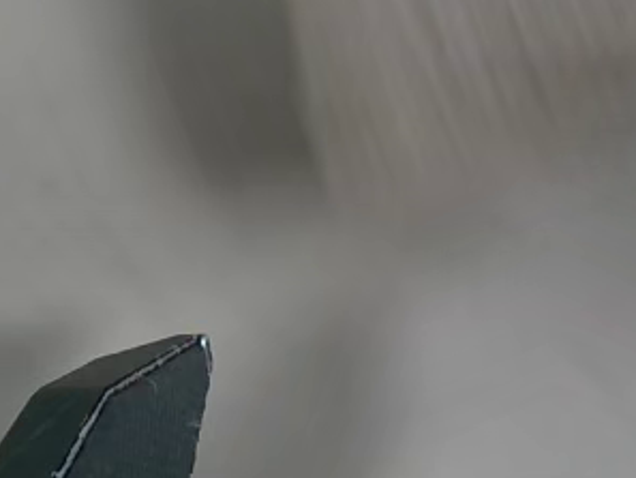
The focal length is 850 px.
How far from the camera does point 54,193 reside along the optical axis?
14.8 cm

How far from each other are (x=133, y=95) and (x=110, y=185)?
0.024 metres

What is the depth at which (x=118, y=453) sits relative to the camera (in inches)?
2.99

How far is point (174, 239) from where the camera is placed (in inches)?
5.79

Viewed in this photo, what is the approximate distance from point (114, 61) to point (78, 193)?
0.035m

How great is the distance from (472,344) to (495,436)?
1.9 cm

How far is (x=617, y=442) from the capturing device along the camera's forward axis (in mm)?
156

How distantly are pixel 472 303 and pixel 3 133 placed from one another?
0.292 ft

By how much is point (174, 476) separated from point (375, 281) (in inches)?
2.87

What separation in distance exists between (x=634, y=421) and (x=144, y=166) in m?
0.106

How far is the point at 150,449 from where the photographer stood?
8.4 cm

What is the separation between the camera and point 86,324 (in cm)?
13.0

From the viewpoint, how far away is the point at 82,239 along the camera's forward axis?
0.143m

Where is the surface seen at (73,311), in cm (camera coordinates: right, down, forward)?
(-3.6, 1.1, 13.1)

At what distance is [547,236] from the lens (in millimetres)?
181

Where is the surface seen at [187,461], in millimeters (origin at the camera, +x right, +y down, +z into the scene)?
(-14, 25, 94)

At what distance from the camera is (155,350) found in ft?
0.300

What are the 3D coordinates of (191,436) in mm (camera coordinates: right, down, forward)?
(-14, 22, 95)
